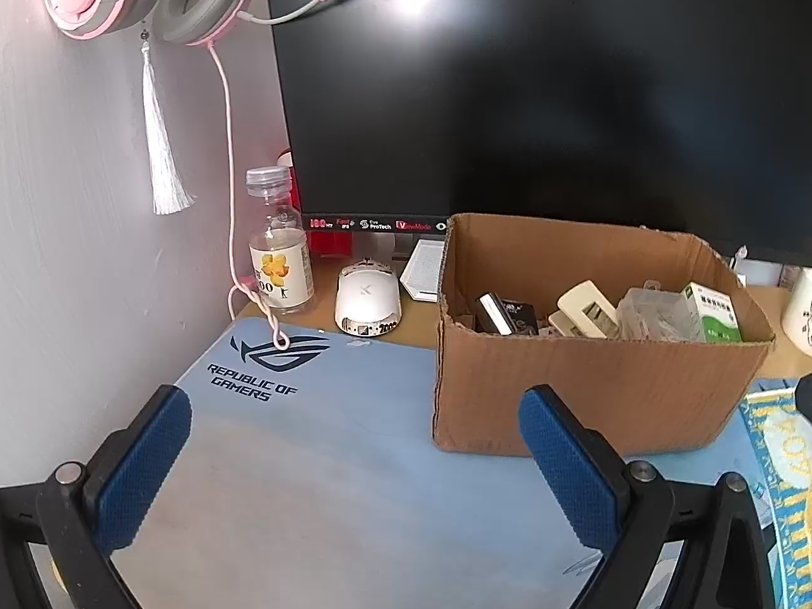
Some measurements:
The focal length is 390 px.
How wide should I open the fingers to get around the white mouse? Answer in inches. 2.4 in
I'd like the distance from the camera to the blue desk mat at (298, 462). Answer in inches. 9.4 in
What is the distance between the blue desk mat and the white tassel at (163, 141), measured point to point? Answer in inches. 10.7 in
